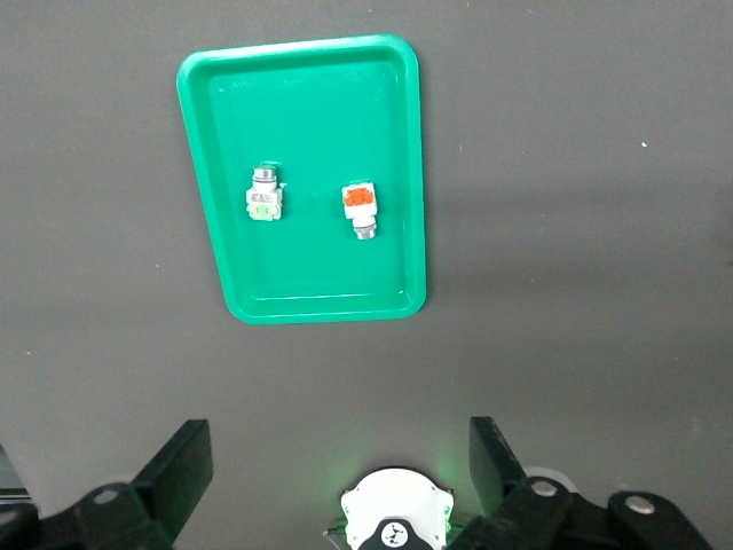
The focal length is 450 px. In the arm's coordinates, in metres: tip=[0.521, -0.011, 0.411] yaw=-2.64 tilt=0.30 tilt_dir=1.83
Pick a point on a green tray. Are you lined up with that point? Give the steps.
Green tray: pixel (322, 109)
Where the gripper would land: (385, 206)
Gap right in the image ≈ -0.072 m
Gap up in the image ≈ 0.115 m
Image right, in the arm's axes = (cos(yaw), sin(yaw)) = (cos(-2.64), sin(-2.64)) = (-0.877, -0.481)
Image up, in the arm's axes = (-sin(yaw), cos(yaw)) = (0.481, -0.877)
Move = gap right × image right + gap up × image up = -0.072 × (-0.877, -0.481) + 0.115 × (0.481, -0.877) = (0.118, -0.066) m
Goal = tip + move = (0.521, -0.011) + (0.118, -0.066) = (0.639, -0.077) m
Distance to move = √(0.118² + (-0.066)²) = 0.135 m
Lined up (within 0.02 m)? 0.135 ≥ 0.02, so no
